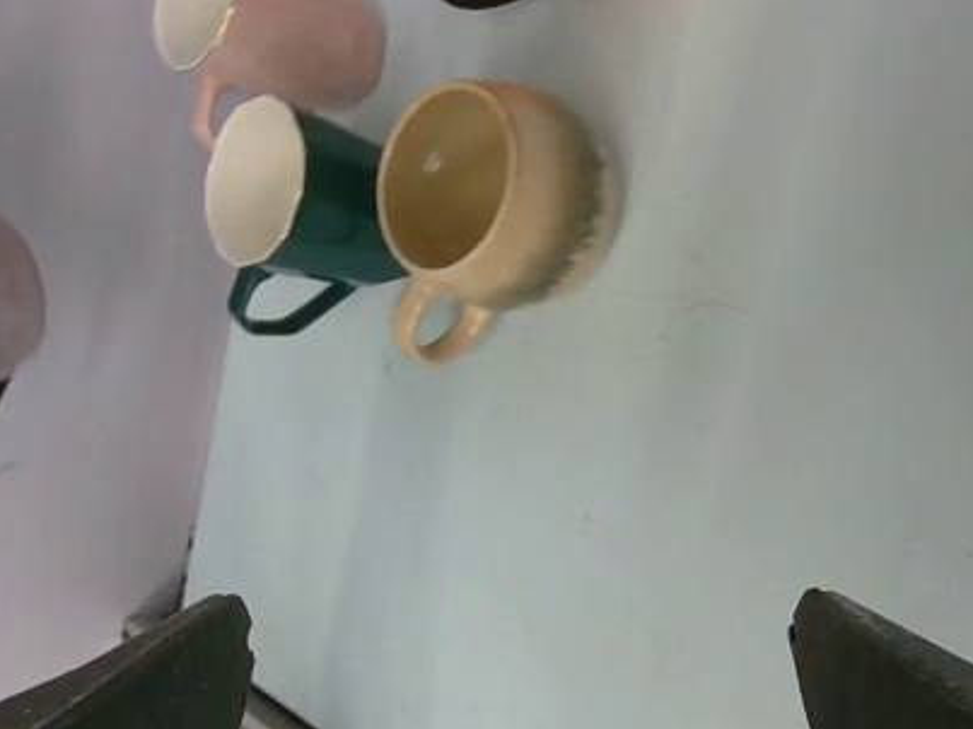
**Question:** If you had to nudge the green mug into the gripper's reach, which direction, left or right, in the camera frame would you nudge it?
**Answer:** right

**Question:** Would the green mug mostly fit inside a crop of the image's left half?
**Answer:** yes

